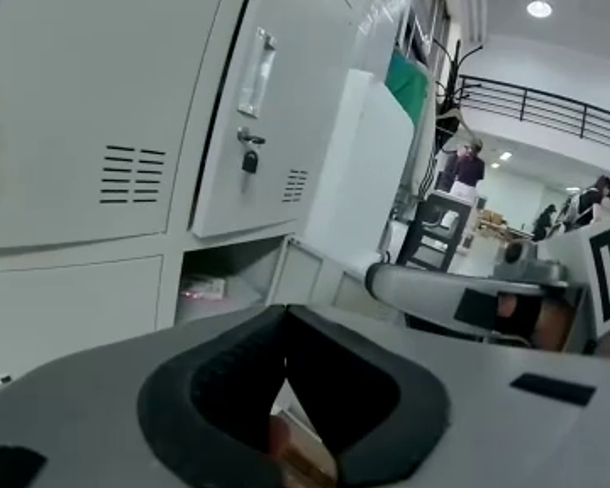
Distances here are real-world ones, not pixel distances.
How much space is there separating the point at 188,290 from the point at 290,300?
23.4cm

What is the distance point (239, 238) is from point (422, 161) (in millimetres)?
1010

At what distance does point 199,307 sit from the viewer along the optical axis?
548 millimetres

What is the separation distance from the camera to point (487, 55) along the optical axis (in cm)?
437.0

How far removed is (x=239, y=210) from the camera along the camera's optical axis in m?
0.36

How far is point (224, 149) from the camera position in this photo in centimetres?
28.0

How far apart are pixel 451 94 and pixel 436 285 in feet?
5.55

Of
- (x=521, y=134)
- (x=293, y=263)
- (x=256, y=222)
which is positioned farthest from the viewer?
(x=521, y=134)

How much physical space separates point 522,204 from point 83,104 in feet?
21.74

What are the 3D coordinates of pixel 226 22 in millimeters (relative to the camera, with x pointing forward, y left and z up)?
(214, 90, 251)

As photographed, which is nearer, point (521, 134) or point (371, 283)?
point (371, 283)

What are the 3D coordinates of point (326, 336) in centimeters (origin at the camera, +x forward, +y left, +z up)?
(9.1, -0.7, -3.2)

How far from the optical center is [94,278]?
0.24 meters

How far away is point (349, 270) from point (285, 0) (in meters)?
0.45

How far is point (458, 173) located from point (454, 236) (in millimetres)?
1610

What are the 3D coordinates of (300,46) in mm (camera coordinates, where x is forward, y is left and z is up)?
(309, 2, 293)

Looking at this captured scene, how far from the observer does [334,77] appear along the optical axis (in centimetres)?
41.5

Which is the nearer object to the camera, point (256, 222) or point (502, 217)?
point (256, 222)

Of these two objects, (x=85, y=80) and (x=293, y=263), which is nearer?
(x=85, y=80)

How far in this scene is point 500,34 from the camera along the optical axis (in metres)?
4.00

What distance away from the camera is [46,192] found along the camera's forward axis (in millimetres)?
160

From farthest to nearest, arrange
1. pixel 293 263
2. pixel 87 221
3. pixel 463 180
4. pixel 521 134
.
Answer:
pixel 521 134, pixel 463 180, pixel 293 263, pixel 87 221

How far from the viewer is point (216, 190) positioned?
299 millimetres
